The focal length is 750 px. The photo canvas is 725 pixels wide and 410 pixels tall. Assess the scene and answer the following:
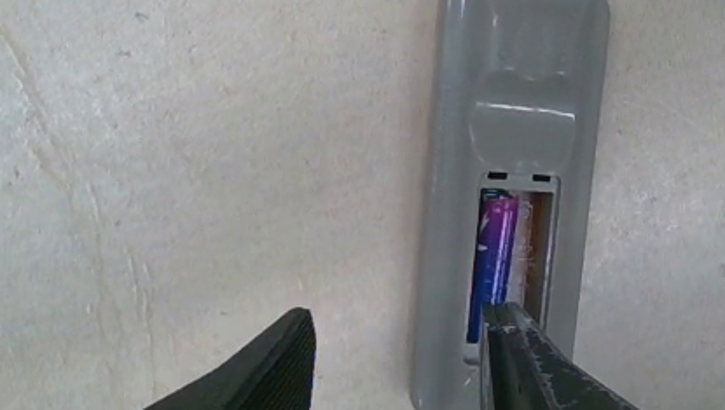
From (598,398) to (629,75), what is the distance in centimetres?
15.4

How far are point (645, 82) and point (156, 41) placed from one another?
14.5 cm

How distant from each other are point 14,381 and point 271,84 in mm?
113

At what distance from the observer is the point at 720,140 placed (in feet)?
0.755

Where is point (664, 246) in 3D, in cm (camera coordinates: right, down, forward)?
(9.9, 1.4, 23.5)

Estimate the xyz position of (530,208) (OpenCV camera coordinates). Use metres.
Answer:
(0.048, 0.001, 0.209)

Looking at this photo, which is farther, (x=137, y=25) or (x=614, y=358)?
(x=614, y=358)

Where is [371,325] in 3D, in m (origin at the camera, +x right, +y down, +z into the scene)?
(0.003, 0.037, 0.233)

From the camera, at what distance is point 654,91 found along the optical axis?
226 millimetres

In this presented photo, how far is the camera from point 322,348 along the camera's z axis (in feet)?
0.764

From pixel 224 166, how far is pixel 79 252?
47 millimetres

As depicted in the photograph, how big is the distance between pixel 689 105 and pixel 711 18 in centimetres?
2.8

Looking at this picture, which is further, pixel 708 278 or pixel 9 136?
pixel 708 278

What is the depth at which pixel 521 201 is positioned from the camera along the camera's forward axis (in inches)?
8.20

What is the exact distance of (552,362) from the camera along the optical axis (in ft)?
0.363

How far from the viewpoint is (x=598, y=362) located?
0.240 meters

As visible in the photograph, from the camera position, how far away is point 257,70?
217mm

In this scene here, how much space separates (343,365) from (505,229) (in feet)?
0.221

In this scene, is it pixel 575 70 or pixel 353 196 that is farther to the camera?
pixel 353 196

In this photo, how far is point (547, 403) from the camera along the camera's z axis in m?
0.094

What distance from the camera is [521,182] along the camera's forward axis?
8.13 inches
